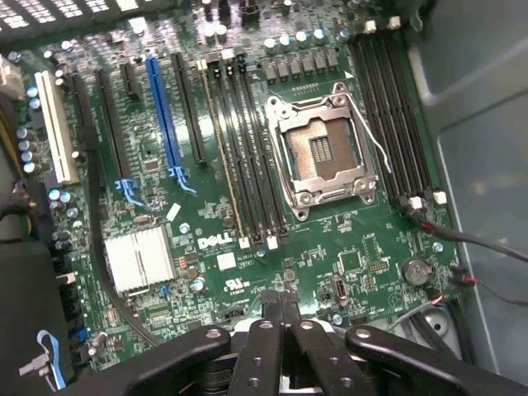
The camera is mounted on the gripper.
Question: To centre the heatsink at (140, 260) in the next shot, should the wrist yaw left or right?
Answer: Left.

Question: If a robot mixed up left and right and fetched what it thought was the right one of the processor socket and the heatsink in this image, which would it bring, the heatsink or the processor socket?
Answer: The heatsink.

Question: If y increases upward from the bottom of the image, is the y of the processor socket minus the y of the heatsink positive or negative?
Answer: Positive.

